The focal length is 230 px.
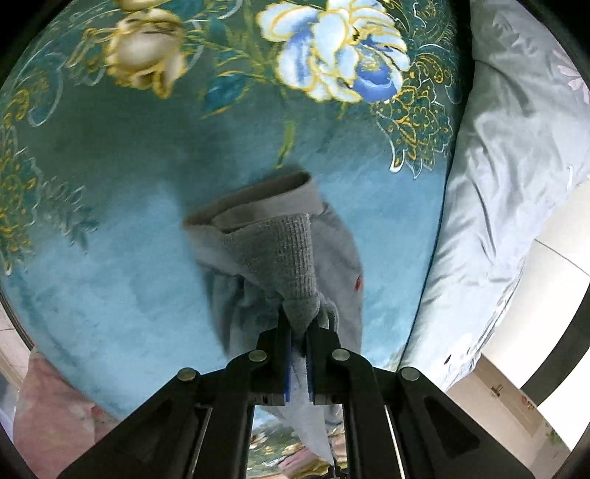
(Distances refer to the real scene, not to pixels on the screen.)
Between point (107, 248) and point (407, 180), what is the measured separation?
0.40 meters

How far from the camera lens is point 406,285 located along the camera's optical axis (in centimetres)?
39.4

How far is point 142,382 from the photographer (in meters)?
0.25

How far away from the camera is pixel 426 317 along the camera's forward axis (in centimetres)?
44.4

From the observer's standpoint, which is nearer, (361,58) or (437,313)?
(361,58)

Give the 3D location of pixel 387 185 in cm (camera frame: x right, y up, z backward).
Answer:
(12.9, 8.7, -28.7)

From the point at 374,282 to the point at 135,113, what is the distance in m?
0.39

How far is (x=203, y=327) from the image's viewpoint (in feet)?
0.87

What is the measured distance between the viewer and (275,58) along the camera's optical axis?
0.17 metres

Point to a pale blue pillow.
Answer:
(508, 177)

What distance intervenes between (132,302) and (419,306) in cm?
53.9

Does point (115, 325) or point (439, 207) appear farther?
point (439, 207)

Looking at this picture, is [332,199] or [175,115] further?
[332,199]

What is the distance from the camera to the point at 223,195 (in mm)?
217

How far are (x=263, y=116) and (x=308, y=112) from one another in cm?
5.1

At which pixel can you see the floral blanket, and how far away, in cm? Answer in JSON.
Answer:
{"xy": [129, 184], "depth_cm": 17.2}

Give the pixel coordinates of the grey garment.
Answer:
(280, 251)

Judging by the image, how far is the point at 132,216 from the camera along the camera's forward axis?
185 millimetres

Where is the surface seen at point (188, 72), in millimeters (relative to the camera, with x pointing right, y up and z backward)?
(-100, 168, -151)

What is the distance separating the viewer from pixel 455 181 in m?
0.32
